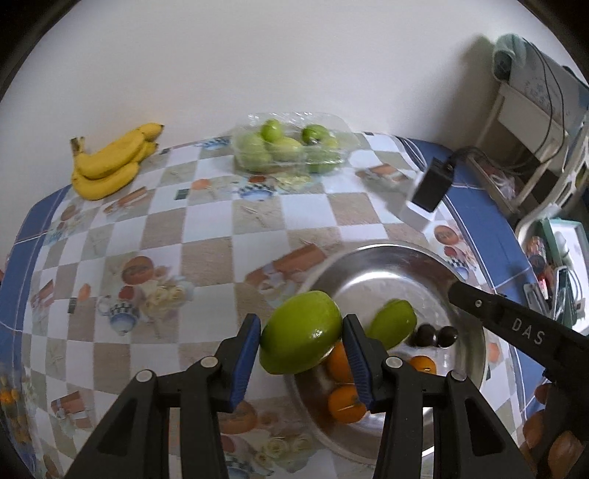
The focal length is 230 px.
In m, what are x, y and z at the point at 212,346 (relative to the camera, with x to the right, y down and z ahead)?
(-0.086, 0.087, 0.203)

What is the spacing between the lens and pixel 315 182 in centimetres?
32.8

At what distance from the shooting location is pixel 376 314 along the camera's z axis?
0.741ft

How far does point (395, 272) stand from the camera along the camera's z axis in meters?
0.25

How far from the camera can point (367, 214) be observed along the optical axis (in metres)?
0.30

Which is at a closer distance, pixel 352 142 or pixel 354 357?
pixel 354 357

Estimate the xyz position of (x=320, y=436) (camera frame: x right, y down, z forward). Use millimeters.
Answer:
(17, 142, 141)

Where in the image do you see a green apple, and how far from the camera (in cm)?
(300, 332), 10.8 cm

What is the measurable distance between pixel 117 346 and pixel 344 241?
30.7 centimetres

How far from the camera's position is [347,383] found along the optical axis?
0.599ft

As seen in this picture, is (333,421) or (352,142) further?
(352,142)

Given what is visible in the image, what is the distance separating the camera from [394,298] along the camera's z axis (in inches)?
9.49

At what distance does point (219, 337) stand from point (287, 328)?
5.14 inches

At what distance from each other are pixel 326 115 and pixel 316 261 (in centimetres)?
28.8

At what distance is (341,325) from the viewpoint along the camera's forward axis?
0.394 feet

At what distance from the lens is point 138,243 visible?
0.25 m

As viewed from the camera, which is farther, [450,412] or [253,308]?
[253,308]

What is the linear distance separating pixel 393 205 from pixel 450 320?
0.619 feet
